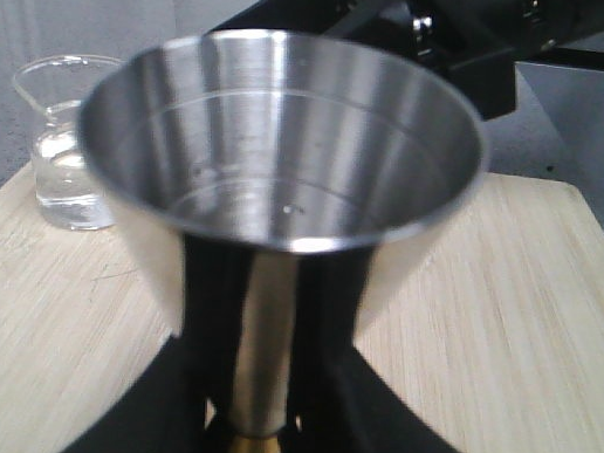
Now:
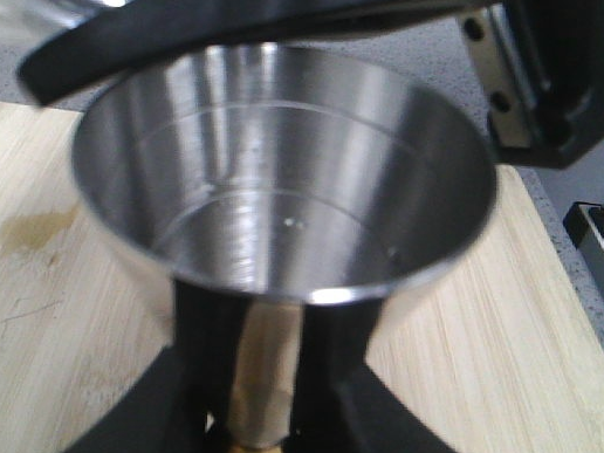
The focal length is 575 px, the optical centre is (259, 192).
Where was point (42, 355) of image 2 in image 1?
[125, 307]
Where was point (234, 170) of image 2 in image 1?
moved
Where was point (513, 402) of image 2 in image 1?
[569, 378]
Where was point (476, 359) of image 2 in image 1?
[533, 341]
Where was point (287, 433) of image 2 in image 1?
moved
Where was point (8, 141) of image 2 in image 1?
hidden
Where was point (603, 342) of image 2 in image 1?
out of view
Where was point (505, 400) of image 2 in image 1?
[561, 376]
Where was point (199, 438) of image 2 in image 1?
on the gripper
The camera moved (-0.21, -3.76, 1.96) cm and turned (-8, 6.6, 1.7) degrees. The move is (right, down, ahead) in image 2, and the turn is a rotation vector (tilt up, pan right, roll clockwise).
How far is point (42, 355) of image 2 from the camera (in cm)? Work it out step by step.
In image 1: (125, 307)
Lens distortion: small
Corrected for the turn = (125, 307) rotated by (8, -6.6, -1.7) degrees = (58, 233)
Parallax in y = 233 - 355 = -122 px
Pixels from centre = 233 - 192 = 41 px
Depth = (focal length · move down - pixels from centre · move ahead) / parallax = (575 · (-3.76) - 41 · 1.96) / (-122) = (-2162 - 80.36) / (-122) = -2242.36 / (-122) = 18.4 cm
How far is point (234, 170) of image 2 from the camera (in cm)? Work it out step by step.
In image 1: it moved, so can't triangulate
Depth ≈ 9.1 cm
